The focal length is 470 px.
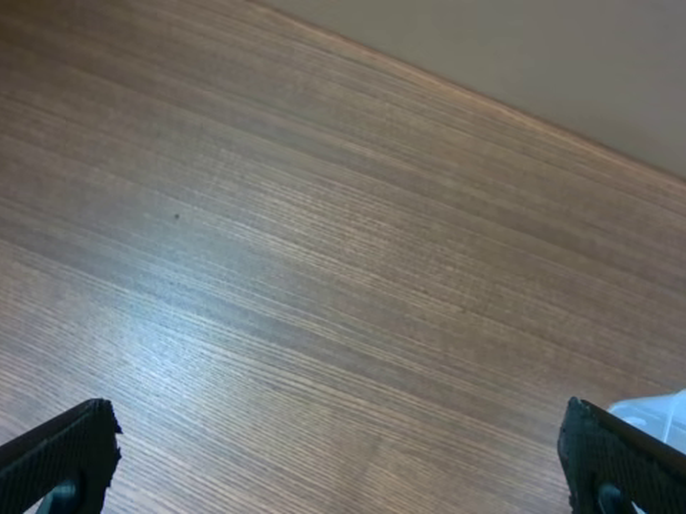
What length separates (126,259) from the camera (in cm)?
32.3

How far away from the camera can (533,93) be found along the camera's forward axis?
359 millimetres

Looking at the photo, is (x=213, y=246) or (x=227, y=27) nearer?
(x=213, y=246)

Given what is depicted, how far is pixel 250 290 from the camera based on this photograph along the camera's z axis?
1.053 feet

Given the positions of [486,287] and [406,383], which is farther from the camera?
[486,287]

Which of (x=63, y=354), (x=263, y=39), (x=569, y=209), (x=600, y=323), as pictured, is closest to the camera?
(x=63, y=354)

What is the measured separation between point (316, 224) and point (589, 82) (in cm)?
22.0

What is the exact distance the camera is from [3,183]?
1.103ft

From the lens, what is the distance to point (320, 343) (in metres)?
0.311

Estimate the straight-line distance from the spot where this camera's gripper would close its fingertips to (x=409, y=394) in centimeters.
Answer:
22.1

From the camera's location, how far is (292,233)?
13.29 inches

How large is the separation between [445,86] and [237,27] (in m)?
0.185

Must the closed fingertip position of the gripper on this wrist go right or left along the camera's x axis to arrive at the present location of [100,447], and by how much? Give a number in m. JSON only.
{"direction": "left", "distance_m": 0.046}

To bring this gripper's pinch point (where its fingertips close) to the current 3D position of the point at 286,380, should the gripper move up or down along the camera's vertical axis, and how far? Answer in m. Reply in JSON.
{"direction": "down", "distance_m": 0.047}

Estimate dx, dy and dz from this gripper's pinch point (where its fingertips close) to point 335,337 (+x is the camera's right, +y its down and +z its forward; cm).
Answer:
(-0.4, 2.1, 21.8)

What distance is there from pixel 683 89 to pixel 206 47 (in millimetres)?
357

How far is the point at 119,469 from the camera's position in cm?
27.7

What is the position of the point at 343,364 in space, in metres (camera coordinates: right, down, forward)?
(0.000, 0.072, 0.308)

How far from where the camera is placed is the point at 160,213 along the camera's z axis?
0.336 metres

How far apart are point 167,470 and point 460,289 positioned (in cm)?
22.4

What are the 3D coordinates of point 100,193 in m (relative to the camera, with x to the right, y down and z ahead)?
(-0.178, -0.047, 0.339)

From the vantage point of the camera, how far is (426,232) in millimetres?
344

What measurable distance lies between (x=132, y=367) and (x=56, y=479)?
0.242 m

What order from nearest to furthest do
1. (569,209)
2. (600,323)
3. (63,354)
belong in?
(63,354) → (600,323) → (569,209)

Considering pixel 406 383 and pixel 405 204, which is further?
pixel 405 204

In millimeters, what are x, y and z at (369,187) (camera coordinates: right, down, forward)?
(20, -53, 354)

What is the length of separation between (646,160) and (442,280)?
0.200 metres
